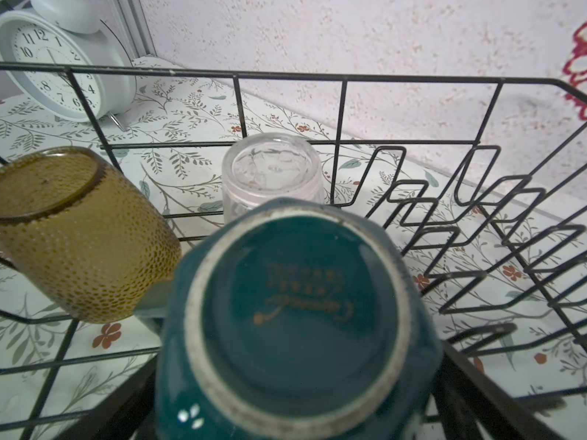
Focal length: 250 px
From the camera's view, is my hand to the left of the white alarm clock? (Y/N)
N.
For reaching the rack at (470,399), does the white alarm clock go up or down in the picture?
down
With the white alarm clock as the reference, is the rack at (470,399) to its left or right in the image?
right
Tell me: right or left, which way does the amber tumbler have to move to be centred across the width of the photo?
right
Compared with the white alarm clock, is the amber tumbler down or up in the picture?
down
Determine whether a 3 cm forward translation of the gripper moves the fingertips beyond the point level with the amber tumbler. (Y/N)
N.
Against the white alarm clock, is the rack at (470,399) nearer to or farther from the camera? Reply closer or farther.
closer
